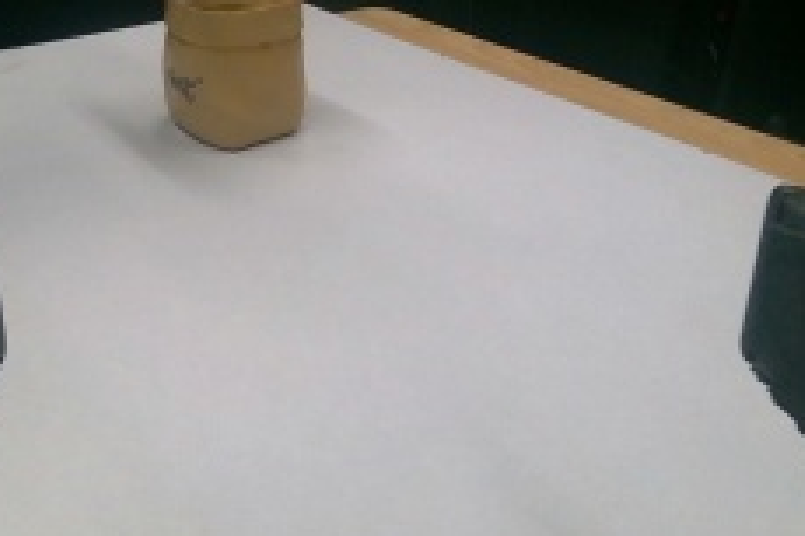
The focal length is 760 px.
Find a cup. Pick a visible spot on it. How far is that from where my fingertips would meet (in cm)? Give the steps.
Where the fingertips would meet: pixel (359, 205), depth ≈ 11.2 cm
Cup: pixel (232, 57), depth ≈ 38.6 cm
Ahead = object depth − fingertip depth = 38.6 − 11.2 = 27.4 cm
Right of the fingertips ≈ -4.3 cm
Down from the fingertips ≈ -5.9 cm
Distance = √(ahead² + right² + down²) = √(27.4² + (-4.3)² + (-5.9)²) = 28.4 cm
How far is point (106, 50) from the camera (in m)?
0.564
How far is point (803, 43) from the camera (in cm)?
179.9
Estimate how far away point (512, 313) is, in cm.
28.4
